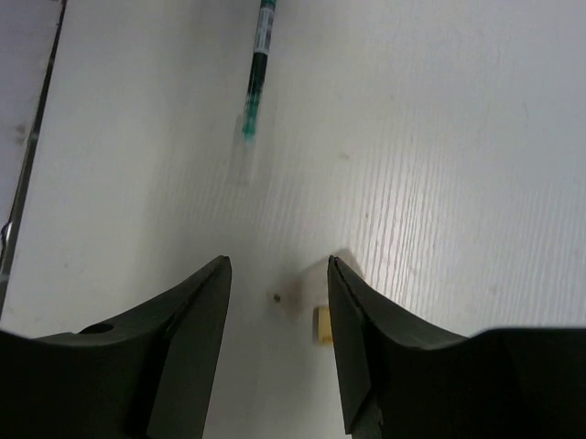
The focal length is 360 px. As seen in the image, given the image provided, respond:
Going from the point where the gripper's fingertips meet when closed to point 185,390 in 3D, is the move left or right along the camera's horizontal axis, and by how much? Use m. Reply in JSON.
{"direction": "left", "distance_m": 0.021}

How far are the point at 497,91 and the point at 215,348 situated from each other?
222 millimetres

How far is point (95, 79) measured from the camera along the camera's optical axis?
0.238m

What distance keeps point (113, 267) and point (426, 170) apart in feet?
0.678

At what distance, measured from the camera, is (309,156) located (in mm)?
226

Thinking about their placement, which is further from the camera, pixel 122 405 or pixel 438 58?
pixel 438 58

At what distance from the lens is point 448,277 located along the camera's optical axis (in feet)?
0.708

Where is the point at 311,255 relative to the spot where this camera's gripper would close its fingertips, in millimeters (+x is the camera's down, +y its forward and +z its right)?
(2, 72, 18)

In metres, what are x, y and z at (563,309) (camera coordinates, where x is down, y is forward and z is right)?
(0.050, 0.211, 0.161)

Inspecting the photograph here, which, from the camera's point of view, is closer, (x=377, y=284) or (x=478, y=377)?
(x=478, y=377)

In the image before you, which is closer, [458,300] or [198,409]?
[198,409]

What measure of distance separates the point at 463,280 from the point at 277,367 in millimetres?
124

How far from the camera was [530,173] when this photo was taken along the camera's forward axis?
0.217 metres

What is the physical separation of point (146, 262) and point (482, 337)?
22.2 cm

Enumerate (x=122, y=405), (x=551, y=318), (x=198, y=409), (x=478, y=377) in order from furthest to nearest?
(x=551, y=318)
(x=198, y=409)
(x=122, y=405)
(x=478, y=377)

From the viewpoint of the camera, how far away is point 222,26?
23.5 centimetres

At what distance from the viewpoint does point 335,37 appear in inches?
9.04

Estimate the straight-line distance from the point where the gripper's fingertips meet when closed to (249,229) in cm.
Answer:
7.9

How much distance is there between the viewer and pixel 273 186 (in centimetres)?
22.6

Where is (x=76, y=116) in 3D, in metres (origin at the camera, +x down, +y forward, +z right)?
(-0.072, 0.237, -0.145)

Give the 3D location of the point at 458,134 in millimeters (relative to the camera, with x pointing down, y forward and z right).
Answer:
(-56, 221, 102)

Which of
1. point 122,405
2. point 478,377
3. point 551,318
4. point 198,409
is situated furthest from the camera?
point 551,318

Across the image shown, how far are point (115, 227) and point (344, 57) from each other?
183mm

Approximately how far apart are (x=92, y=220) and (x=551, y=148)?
292 millimetres

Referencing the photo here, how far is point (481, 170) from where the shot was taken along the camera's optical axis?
8.62 inches

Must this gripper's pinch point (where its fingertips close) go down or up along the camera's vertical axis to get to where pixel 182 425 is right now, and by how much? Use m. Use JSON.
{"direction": "down", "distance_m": 0.033}

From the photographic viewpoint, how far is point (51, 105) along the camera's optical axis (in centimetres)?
23.8
